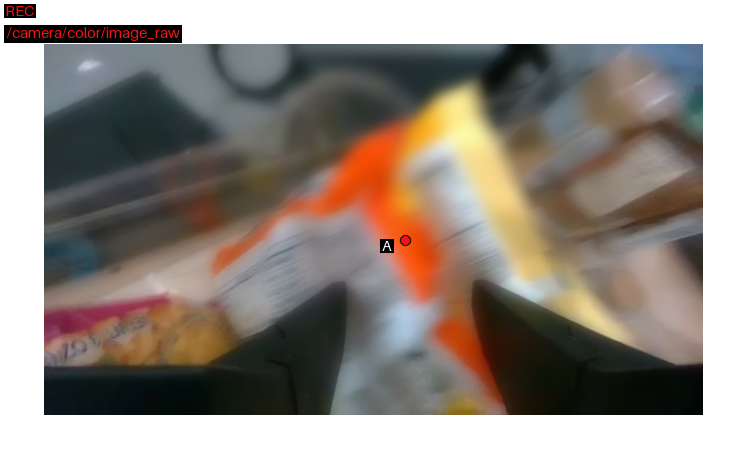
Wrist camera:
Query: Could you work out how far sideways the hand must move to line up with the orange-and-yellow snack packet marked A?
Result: 0.1 centimetres to the left to line up with the orange-and-yellow snack packet marked A.
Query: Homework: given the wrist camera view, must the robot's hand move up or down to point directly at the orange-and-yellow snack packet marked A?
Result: Up, toward the orange-and-yellow snack packet marked A.
